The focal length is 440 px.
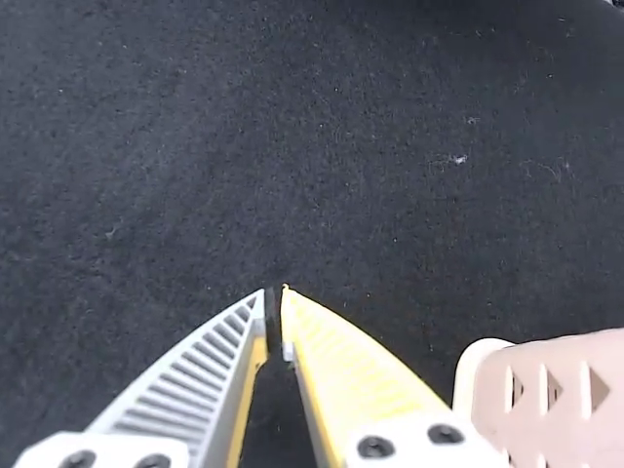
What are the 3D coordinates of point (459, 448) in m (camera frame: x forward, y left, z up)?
(0.074, -0.025, -0.036)

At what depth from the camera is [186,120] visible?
0.22 m

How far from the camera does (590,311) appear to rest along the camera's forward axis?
214 millimetres

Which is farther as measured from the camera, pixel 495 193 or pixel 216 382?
pixel 495 193

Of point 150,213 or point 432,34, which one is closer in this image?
point 150,213

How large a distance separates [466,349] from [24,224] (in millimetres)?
195

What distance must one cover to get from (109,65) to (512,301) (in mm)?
229

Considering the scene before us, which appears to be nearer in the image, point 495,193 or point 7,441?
point 7,441

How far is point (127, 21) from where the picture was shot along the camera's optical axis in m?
0.24

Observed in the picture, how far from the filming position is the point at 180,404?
0.285 feet

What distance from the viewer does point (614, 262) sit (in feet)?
0.75

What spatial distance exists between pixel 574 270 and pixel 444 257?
6.9 cm

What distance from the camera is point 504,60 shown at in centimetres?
28.0

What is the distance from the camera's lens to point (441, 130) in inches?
9.66

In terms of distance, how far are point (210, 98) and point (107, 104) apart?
4.8cm

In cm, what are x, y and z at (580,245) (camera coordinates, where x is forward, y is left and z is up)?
(22.9, -14.0, -0.7)

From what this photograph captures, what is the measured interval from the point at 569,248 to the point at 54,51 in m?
0.28

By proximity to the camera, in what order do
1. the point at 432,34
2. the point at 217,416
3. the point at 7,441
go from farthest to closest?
the point at 432,34, the point at 7,441, the point at 217,416

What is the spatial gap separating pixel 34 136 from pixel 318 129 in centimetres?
13.3

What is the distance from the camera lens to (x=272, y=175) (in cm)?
21.3

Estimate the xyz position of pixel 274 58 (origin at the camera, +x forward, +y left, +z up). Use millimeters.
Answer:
(245, 20, 97)

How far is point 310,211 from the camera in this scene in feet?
0.69

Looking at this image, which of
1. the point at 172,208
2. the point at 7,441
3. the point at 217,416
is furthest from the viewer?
the point at 172,208
